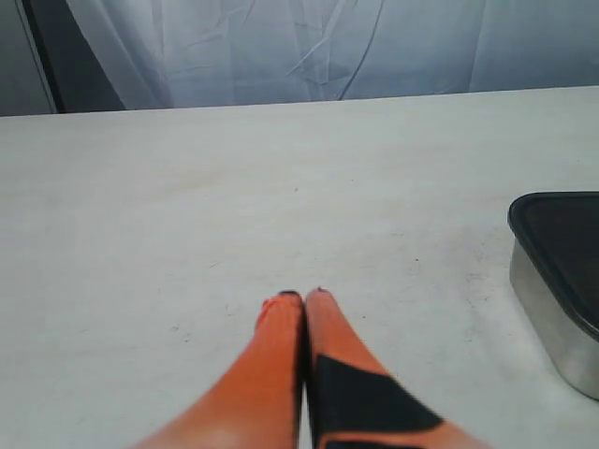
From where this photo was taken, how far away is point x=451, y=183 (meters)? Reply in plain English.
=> From the viewpoint of this photo, point x=451, y=183 is 0.491m away.
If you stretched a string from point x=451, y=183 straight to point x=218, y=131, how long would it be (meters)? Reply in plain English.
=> The 3D distance between point x=451, y=183 and point x=218, y=131 comes to 0.298m.
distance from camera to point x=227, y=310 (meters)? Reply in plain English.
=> Point x=227, y=310 has a depth from the camera of 0.350m.
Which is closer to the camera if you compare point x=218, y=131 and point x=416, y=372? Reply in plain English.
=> Out of point x=218, y=131 and point x=416, y=372, closest to the camera is point x=416, y=372.
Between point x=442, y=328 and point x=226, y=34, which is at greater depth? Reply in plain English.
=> Between point x=226, y=34 and point x=442, y=328, the one that lies farther from the camera is point x=226, y=34.
